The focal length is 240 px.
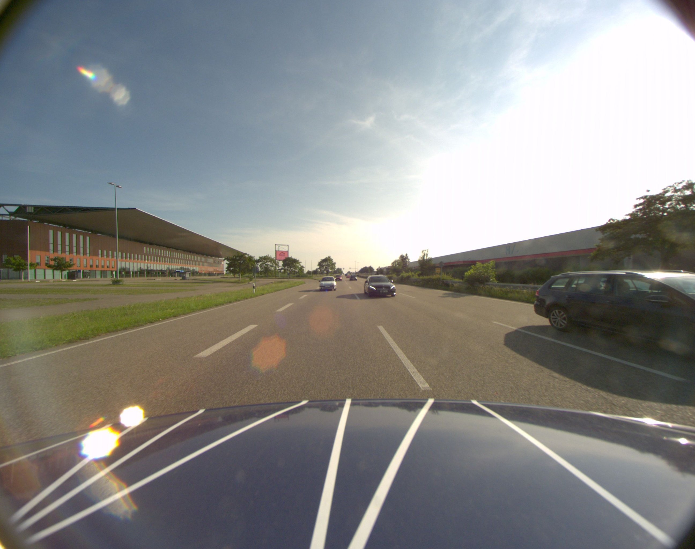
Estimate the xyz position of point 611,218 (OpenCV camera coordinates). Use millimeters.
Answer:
(28512, -6354, 26520)

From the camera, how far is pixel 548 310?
6.22 meters

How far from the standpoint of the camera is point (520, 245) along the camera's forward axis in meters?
56.0

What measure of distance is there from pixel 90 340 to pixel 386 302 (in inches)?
462

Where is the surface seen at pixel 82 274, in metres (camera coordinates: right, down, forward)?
(-87.21, -0.85, 79.83)

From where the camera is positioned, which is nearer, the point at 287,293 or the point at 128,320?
the point at 128,320

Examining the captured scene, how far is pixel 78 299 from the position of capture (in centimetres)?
2373

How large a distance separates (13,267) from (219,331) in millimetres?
86820

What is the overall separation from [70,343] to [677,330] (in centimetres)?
1316

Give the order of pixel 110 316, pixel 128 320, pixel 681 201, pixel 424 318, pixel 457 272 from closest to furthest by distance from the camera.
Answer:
pixel 424 318 < pixel 128 320 < pixel 110 316 < pixel 681 201 < pixel 457 272

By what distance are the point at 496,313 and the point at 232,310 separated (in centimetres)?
1195

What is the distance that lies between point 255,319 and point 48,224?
350 ft

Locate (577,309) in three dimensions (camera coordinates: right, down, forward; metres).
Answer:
(5.20, 0.74, 5.56)

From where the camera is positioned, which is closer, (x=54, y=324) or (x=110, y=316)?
(x=54, y=324)

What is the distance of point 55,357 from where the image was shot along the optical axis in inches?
217

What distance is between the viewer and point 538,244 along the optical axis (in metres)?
50.7

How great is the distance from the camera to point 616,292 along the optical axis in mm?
5979

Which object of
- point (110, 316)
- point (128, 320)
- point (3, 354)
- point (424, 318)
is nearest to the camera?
point (3, 354)

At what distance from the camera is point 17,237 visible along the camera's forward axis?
219 feet

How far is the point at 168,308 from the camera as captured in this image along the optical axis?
12142 millimetres

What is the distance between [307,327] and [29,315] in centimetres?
1996

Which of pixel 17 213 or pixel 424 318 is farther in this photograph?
pixel 17 213

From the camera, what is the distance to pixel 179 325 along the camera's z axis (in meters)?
8.78
